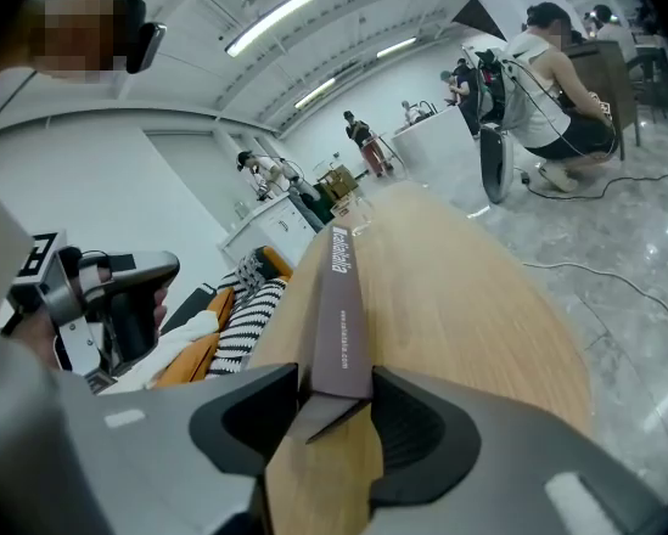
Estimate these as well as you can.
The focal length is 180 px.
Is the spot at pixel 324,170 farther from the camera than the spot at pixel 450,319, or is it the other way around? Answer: The spot at pixel 324,170.
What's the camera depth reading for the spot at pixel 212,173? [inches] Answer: 84.2 in.
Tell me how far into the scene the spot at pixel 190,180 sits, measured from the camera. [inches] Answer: 67.4 in.
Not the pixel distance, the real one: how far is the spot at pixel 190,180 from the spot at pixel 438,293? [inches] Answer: 101.7 in.
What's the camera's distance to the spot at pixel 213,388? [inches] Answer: 2.4 in.
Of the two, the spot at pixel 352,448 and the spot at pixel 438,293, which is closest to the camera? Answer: The spot at pixel 352,448.
